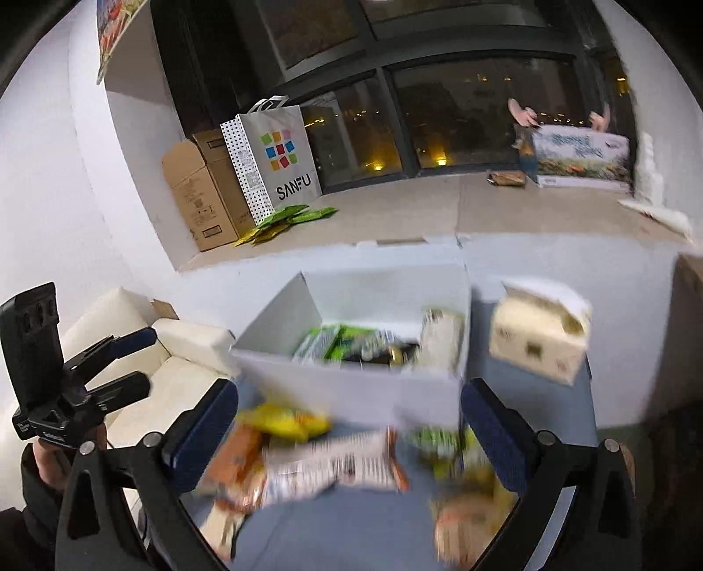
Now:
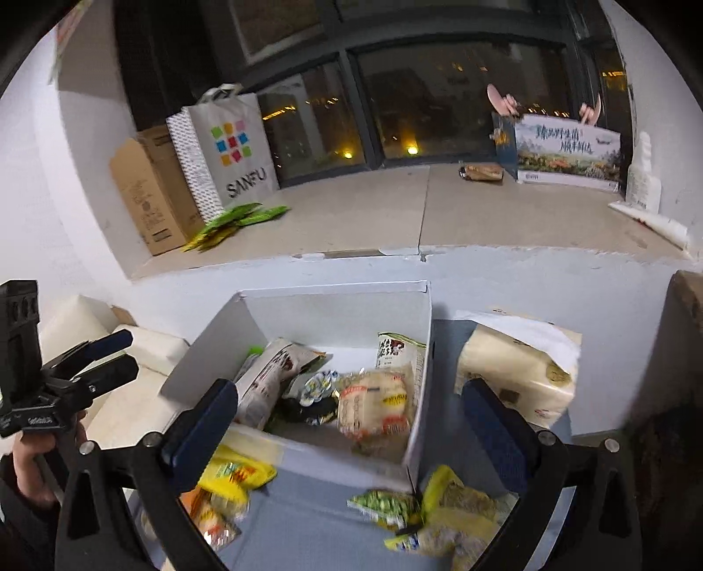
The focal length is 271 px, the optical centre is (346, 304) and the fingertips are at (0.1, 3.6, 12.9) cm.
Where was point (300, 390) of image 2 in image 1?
[361, 345]
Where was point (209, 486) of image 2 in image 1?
[272, 427]
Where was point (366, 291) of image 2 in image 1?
[413, 269]
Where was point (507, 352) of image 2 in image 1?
[531, 310]
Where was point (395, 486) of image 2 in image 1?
[443, 421]
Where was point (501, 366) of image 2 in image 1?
[527, 322]
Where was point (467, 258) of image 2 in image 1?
[497, 245]
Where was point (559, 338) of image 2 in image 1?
[574, 295]
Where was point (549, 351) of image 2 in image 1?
[563, 301]
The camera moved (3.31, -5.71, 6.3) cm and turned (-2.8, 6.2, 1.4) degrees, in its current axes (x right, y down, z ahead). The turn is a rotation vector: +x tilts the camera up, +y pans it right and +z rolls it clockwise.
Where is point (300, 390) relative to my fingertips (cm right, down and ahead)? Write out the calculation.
Same point in image 1: (361, 345)
Lens distortion: small
With the camera's turn undone = (361, 345) rotated by (2.8, -6.2, -1.4) degrees = (332, 332)
Disparity in y = 332 - 390 = -58 px
Pixels from centre = 332 - 304 = 28 px
Depth = (focal length * move down - pixels from centre * move ahead) / disparity = (271 * (-5.71) - 28 * 6.3) / (-58) = (-1547.41 - 176.4) / (-58) = -1723.81 / (-58) = 29.7 cm
Right of the camera ≈ -5.3 cm
Down from the camera ≈ 10.0 cm
Offset = (right, down, depth) - fingertips = (-5.3, 10.0, 29.7) - (0.1, 3.6, 12.9) = (-5.4, 6.4, 16.8) cm
Is that point where the fingertips would close? no
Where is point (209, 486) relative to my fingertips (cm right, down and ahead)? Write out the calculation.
Same point in image 1: (272, 427)
Lens distortion: too large to triangulate
Estimated depth ≈ 23.1 cm
Right of the camera ≈ -15.9 cm
Down from the camera ≈ 21.2 cm
Offset = (right, down, depth) - fingertips = (-15.9, 21.2, 23.1) - (0.1, 3.6, 12.9) = (-16.0, 17.6, 10.2) cm
Is that point where the fingertips would close? no
